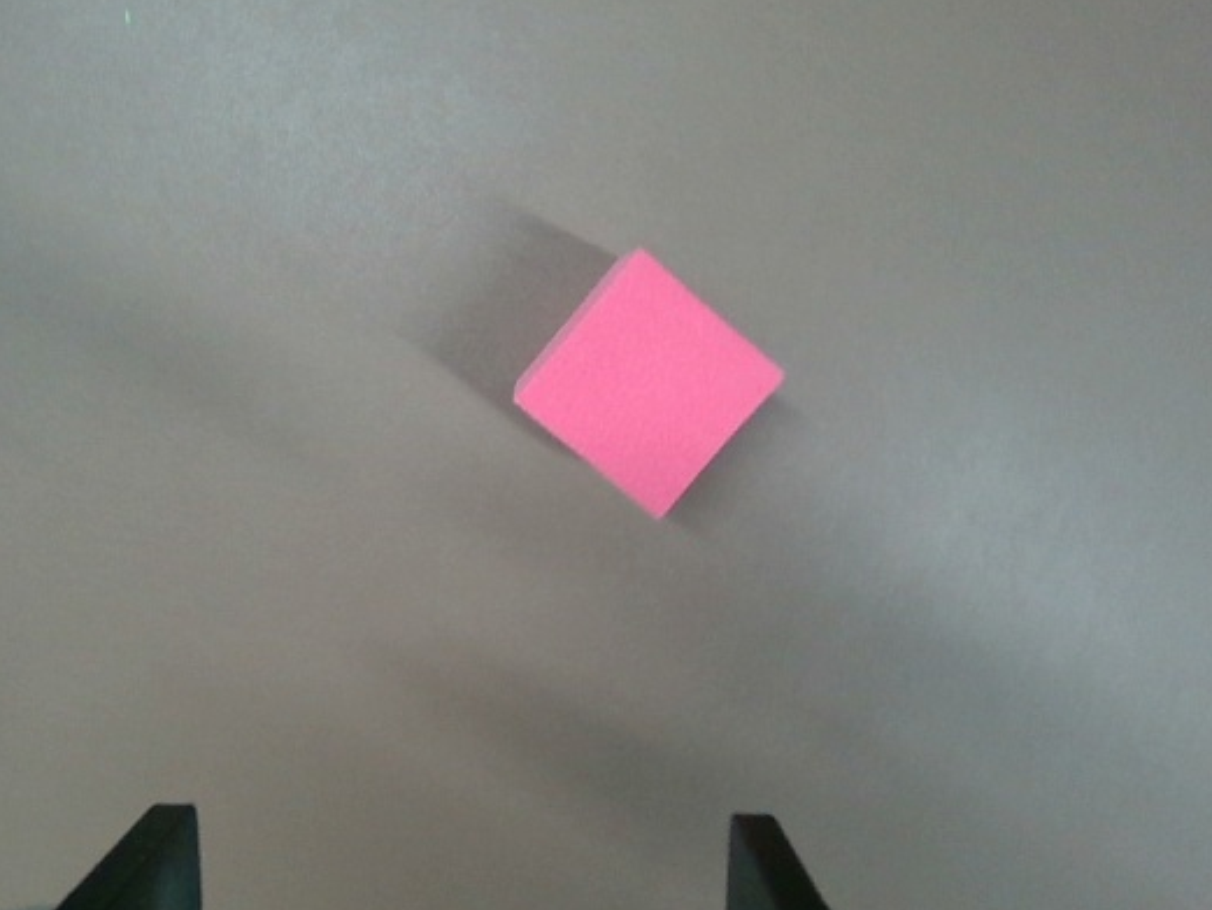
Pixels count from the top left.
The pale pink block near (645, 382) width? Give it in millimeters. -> Somewhere near 61 millimeters.
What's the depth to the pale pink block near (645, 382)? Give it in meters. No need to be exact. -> I'd say 0.28 meters.
